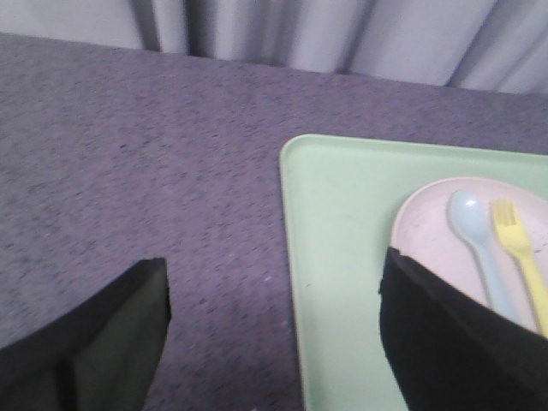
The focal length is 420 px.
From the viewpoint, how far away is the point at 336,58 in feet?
1.560

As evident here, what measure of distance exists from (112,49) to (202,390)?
33.9 cm

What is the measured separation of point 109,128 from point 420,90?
0.344m

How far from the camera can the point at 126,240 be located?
0.317 m

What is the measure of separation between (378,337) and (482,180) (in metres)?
0.180

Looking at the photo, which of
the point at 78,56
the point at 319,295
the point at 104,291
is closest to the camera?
the point at 104,291

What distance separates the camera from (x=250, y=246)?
1.092 feet

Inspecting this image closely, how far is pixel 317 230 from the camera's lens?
1.150ft

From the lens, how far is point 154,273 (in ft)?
0.333

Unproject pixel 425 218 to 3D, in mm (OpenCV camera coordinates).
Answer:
(134, 29, 376)

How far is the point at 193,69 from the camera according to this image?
0.439 metres

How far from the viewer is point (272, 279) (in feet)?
1.049

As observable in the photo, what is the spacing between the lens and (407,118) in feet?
1.498

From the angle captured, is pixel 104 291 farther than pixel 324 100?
No

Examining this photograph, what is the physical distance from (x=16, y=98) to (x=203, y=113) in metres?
0.163

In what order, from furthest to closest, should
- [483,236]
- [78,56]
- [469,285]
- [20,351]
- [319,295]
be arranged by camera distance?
[78,56]
[483,236]
[469,285]
[319,295]
[20,351]

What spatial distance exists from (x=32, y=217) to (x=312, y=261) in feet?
0.702

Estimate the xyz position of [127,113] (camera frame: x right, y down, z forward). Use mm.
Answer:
(-136, -67, 388)

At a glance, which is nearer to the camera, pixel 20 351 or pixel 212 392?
pixel 20 351

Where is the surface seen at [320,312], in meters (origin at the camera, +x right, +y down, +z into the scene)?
(0.034, 0.093, 0.311)

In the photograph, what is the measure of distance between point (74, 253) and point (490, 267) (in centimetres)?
33.1

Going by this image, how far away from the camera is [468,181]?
38.4cm

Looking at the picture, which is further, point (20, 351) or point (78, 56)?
point (78, 56)
